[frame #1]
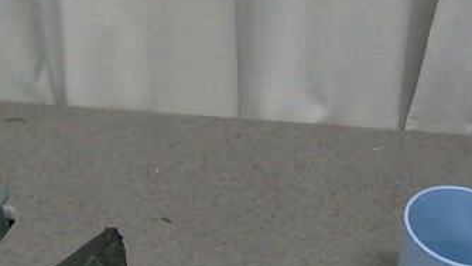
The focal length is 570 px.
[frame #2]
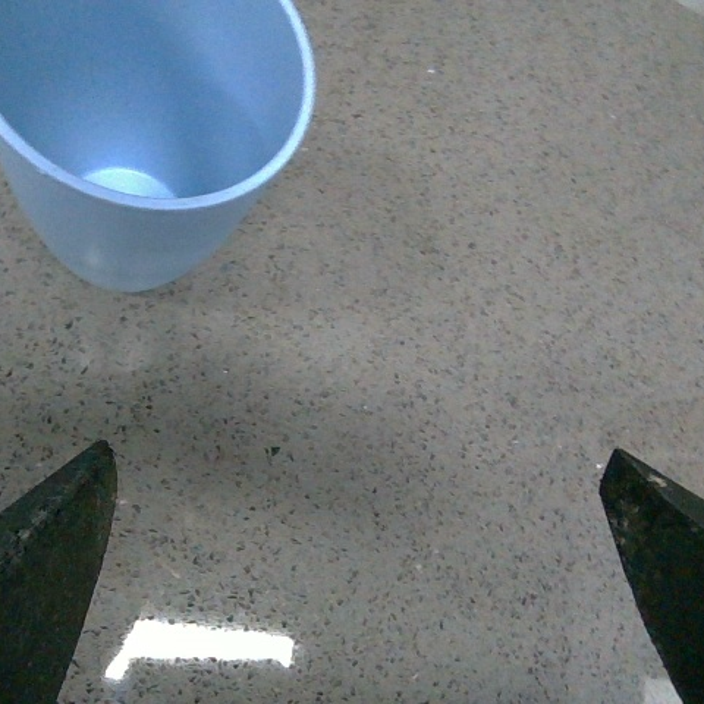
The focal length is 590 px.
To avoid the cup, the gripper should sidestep right.
